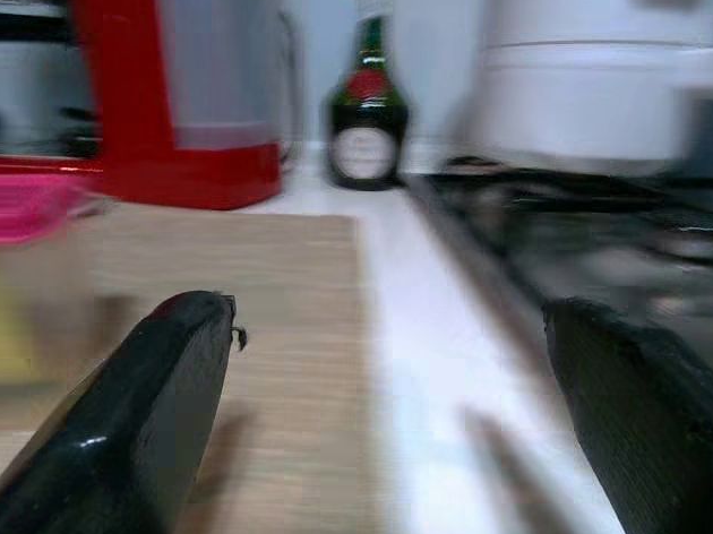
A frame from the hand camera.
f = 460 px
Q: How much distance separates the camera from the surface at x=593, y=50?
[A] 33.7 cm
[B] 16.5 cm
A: A
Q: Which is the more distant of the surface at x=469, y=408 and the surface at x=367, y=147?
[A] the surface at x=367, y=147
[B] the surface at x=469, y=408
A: A
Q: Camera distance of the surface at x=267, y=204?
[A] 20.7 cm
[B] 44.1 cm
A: B
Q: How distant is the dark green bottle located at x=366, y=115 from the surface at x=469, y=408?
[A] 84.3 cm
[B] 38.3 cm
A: B
